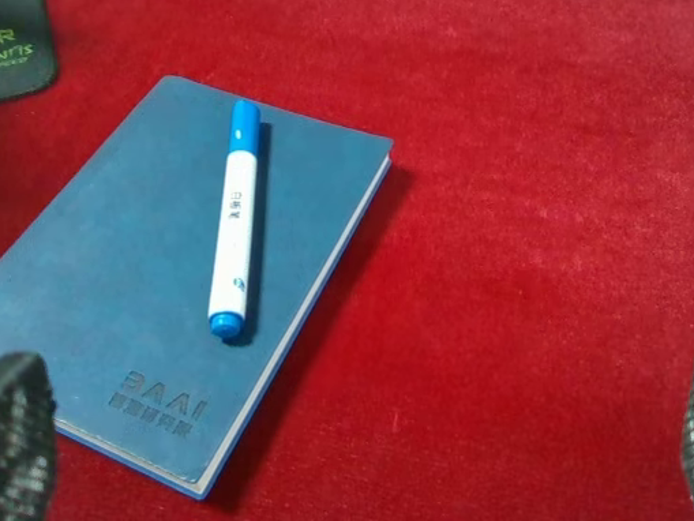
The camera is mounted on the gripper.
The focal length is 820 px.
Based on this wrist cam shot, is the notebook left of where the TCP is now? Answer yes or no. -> yes
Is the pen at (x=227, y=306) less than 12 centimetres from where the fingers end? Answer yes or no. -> no
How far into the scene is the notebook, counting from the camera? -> ~41 centimetres
